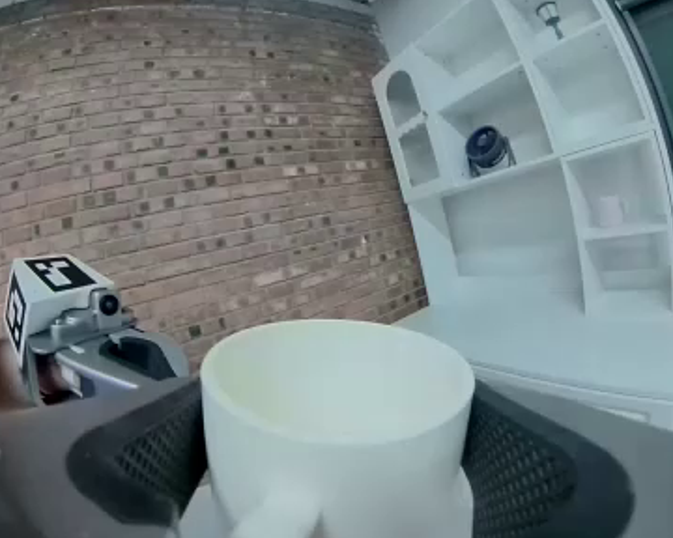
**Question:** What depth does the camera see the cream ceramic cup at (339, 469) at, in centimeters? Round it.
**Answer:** ~6 cm.

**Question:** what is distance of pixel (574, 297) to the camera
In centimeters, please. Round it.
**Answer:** ~89 cm.

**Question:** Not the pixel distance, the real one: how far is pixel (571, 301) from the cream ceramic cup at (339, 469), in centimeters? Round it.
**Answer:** ~120 cm.

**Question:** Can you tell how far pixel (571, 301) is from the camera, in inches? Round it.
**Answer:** ~35 in.

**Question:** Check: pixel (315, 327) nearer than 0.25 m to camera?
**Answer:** Yes.

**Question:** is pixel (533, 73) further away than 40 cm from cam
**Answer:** Yes.

